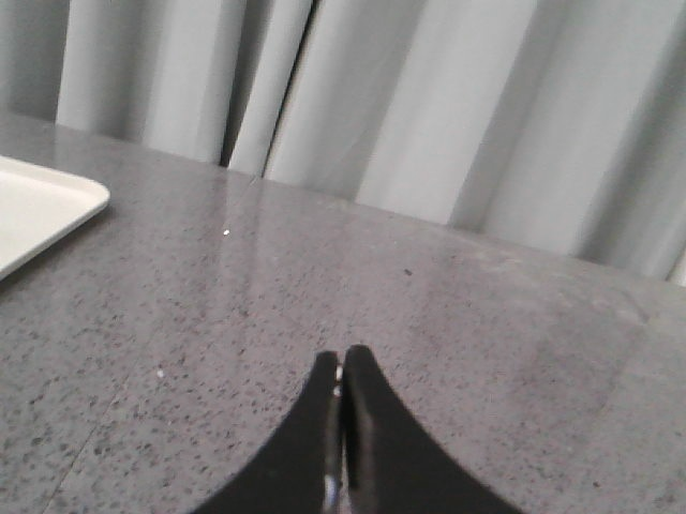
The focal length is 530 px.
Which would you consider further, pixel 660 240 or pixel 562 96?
pixel 660 240

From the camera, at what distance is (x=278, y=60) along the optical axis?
1.928 feet

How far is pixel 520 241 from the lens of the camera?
0.707 metres

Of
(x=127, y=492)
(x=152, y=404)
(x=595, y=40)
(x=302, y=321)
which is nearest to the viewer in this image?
(x=127, y=492)

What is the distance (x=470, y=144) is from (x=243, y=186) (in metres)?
0.271

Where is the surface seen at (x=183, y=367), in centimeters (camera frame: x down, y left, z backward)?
(6.2, 7.8, -26.5)

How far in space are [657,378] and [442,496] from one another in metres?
0.428

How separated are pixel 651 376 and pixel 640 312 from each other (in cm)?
16.2

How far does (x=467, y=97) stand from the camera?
2.030ft

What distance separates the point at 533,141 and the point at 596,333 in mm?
291

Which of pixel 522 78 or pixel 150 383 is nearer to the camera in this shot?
pixel 150 383

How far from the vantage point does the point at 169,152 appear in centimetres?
63.1

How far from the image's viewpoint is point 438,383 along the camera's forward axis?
0.318m

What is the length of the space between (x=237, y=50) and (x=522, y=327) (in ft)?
1.390

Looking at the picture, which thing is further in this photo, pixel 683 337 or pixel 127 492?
pixel 683 337

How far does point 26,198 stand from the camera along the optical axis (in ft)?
1.287

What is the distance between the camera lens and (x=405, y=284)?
450 mm

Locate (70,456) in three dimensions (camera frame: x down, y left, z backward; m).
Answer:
(0.080, 0.101, -0.201)

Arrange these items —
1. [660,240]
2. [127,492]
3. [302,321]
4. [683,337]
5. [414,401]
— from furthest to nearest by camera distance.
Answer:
[660,240], [683,337], [302,321], [414,401], [127,492]

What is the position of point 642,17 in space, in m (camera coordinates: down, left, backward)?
(-0.255, -0.340, -0.597)

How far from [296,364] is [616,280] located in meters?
0.500

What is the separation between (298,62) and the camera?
23.72 inches

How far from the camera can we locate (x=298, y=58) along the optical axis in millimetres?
602
